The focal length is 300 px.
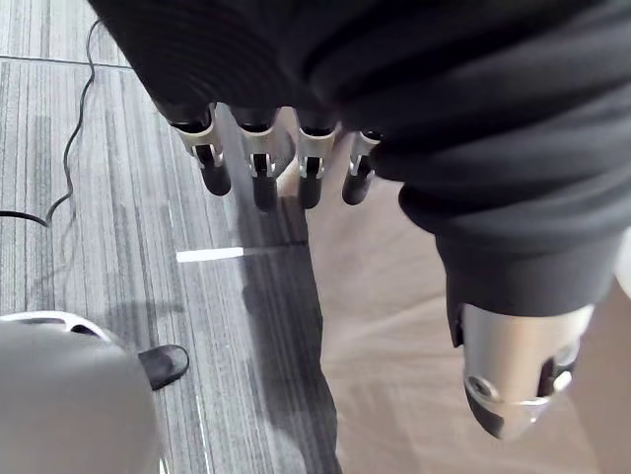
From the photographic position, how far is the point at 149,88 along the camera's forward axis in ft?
0.275

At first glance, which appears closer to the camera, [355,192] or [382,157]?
[382,157]

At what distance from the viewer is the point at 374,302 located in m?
0.303

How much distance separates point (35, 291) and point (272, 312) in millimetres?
398

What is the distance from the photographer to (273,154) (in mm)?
157

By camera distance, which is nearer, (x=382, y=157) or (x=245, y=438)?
(x=382, y=157)

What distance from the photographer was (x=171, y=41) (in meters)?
0.065

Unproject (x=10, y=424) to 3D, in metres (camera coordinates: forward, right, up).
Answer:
(0.119, -0.129, -0.073)

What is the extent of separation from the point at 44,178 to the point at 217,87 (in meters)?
0.693

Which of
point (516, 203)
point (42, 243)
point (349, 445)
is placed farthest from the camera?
point (42, 243)

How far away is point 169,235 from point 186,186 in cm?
11.7

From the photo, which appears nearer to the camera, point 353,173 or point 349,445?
point 353,173

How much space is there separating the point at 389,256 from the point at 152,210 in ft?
1.720

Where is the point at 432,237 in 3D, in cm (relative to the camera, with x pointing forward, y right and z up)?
(23.2, 8.5, 0.7)

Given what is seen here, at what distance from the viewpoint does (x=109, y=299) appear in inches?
20.70

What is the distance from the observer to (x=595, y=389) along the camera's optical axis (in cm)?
17.9

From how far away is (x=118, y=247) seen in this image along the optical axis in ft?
1.827

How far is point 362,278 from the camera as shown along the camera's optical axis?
315mm

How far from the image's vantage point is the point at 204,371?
539 mm

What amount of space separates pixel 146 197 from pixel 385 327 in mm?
552

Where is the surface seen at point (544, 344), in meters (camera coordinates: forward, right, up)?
(0.067, 0.050, -0.022)

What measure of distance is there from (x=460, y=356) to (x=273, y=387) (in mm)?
438

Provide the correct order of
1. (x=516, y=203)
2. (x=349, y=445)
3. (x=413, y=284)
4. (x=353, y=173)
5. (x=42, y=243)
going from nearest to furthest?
(x=516, y=203), (x=353, y=173), (x=413, y=284), (x=349, y=445), (x=42, y=243)
